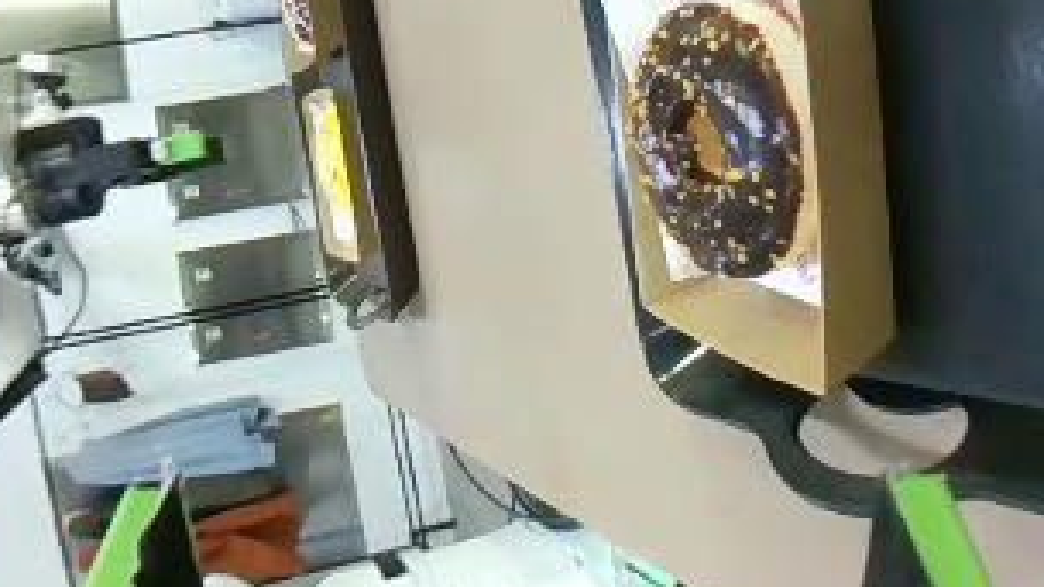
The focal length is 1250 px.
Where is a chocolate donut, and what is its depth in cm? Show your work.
Pixel: (702, 84)
Edges: (686, 9), (748, 276)
Span in the image = sqrt((748 - 686)^2 + (276 - 9)^2) = 274 px
Real span ≈ 8.7 cm
Depth = focal length * real span / span in the image = 1250 * 8.7 / 274 = 39.7 cm
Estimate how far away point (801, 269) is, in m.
0.361
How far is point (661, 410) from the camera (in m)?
0.558
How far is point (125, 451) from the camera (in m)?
4.134
